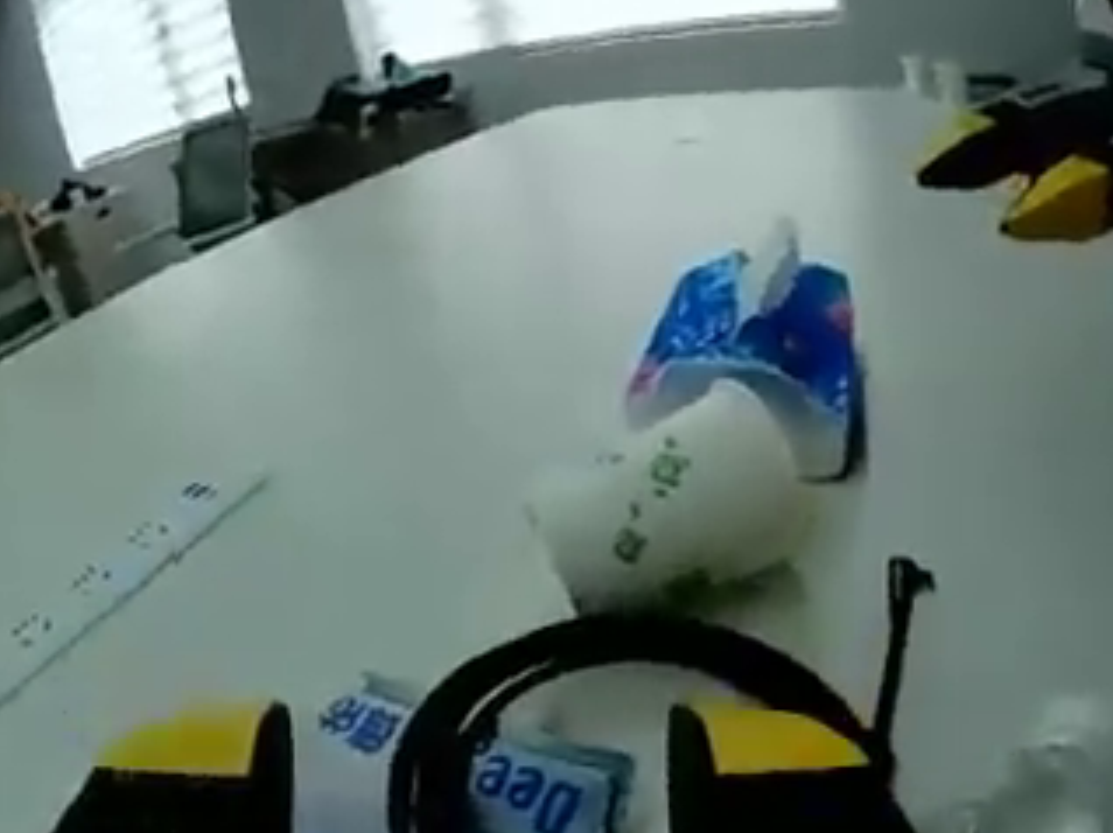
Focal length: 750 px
required jaw opening for the paper cup at pixel (701, 502) ... 2.1 inches
the paper cup at pixel (701, 502) range from camera ... 9.0 inches
measured depth of the white power strip ... 10.9 inches
distance the white power strip at pixel (8, 659) to the paper cup at pixel (701, 502) ... 12.5 inches
